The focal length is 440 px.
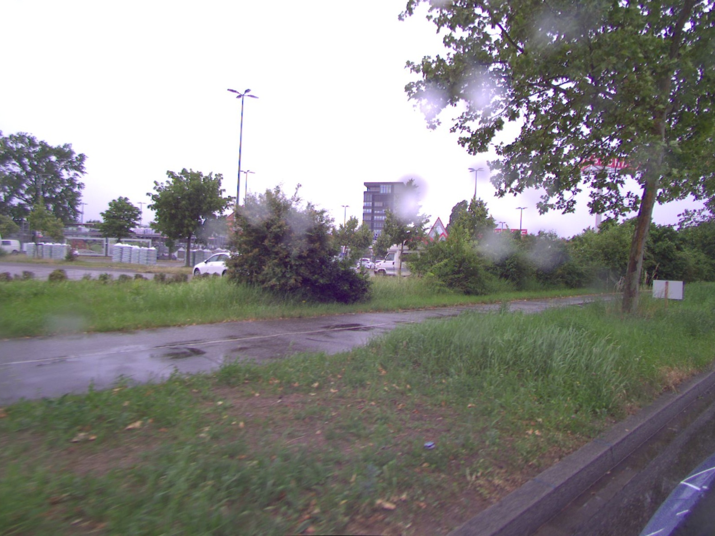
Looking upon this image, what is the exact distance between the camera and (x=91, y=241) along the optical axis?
2747 inches

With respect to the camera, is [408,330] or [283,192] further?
[283,192]

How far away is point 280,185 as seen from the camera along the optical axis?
1405 cm

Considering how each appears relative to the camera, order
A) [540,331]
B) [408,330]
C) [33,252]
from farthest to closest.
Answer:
[33,252] > [408,330] > [540,331]

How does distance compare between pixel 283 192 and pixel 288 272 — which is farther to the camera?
pixel 283 192

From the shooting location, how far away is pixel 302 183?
46.1 feet

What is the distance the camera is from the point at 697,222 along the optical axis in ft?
112

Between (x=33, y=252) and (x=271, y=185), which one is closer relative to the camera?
(x=271, y=185)

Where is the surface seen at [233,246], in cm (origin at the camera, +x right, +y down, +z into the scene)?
(-389, -65, 1369)

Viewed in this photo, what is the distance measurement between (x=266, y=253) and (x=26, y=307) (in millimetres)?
5938

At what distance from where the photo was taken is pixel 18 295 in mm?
10395

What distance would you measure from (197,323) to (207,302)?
6.55ft

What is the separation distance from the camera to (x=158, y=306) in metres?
10.2

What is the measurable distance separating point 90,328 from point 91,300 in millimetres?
2864

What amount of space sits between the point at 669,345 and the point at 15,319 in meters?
10.5

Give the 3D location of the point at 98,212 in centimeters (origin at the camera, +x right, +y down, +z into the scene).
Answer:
(-3119, -643, 5198)

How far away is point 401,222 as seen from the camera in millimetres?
27409

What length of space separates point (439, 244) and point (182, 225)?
21.3 m

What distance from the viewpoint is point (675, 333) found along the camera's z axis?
7370 millimetres

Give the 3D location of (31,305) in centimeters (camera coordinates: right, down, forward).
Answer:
(-684, 76, 901)

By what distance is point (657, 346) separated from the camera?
6.27m

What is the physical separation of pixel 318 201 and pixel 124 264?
83.4ft

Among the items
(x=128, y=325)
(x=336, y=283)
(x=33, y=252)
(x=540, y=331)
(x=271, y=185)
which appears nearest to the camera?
(x=540, y=331)
